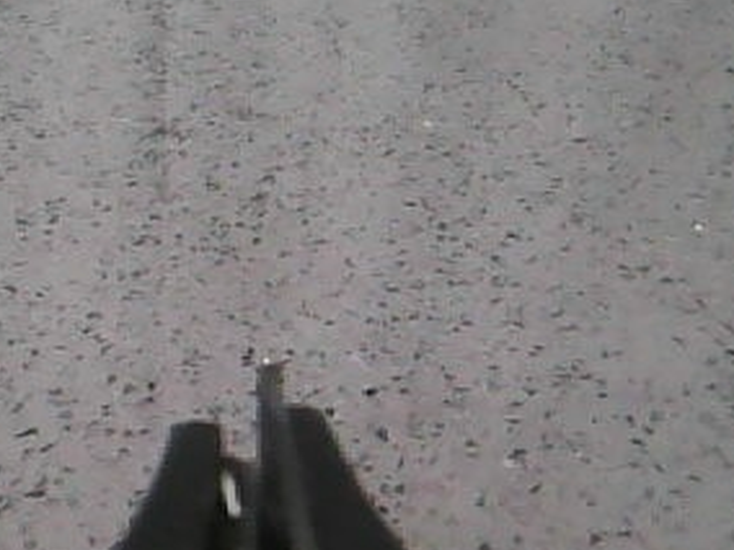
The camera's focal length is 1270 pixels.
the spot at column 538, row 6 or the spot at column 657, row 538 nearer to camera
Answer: spot at column 657, row 538
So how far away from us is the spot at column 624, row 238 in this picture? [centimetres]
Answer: 29.4
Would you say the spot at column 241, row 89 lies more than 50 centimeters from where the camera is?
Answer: no
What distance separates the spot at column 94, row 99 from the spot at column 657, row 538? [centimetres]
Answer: 17.5
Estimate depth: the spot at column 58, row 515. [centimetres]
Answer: 20.3
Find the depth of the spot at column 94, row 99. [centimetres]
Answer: 31.7
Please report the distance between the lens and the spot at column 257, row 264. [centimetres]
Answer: 26.6
